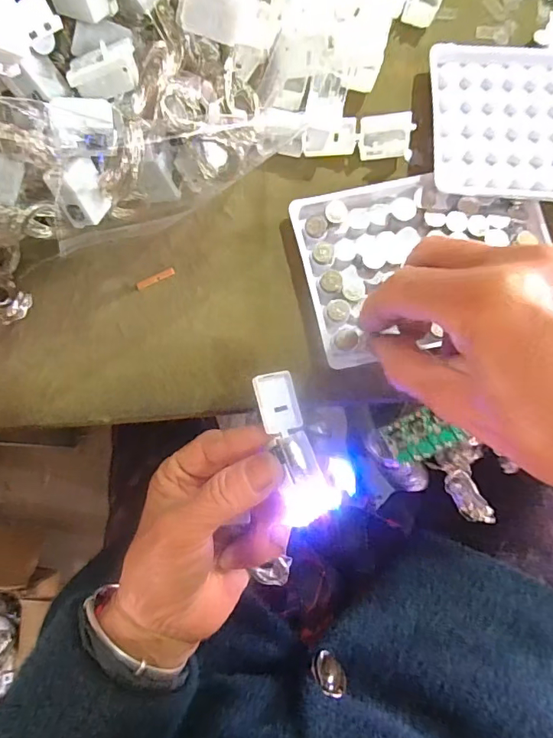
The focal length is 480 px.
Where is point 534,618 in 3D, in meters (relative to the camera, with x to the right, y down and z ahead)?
(0.185, 0.187, 0.378)

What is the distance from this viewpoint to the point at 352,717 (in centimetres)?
28.6

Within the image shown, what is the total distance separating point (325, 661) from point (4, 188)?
0.336 metres

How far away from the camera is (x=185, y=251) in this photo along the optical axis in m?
0.259

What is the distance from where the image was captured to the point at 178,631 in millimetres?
224

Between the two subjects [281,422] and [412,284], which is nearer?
[412,284]

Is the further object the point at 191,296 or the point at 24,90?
the point at 191,296

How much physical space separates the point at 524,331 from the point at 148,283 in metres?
0.175

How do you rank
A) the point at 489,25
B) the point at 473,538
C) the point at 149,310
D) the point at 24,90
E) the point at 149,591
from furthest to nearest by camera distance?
the point at 473,538 → the point at 489,25 → the point at 149,310 → the point at 149,591 → the point at 24,90

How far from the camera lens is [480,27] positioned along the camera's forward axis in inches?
12.36

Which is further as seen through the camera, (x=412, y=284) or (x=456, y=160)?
(x=456, y=160)

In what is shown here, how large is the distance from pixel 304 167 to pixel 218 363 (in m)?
0.122

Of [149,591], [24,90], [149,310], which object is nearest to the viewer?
[24,90]

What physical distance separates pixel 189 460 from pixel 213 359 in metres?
0.055

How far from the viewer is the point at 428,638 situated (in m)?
0.353

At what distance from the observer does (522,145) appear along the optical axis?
283 millimetres

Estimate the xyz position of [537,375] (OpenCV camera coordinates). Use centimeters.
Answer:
(8.2, 0.3, 17.0)

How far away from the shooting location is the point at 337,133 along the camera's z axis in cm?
28.1

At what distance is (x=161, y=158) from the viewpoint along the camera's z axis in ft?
0.745

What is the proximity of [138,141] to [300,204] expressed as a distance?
3.91 inches

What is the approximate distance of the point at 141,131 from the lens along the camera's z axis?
0.192 m

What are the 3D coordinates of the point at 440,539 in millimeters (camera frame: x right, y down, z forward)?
(132, 146, 420)

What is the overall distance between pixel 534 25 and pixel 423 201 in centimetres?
14.0
